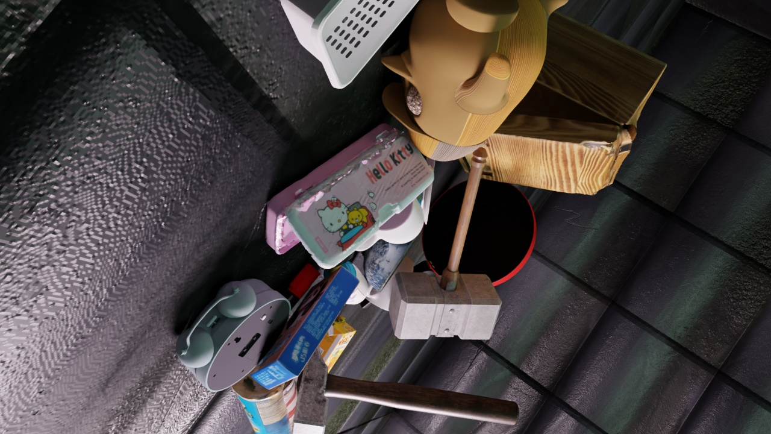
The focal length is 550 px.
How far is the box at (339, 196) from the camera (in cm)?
59.7
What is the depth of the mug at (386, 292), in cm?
94.4
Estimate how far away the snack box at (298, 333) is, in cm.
68.0
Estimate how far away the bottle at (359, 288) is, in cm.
78.5
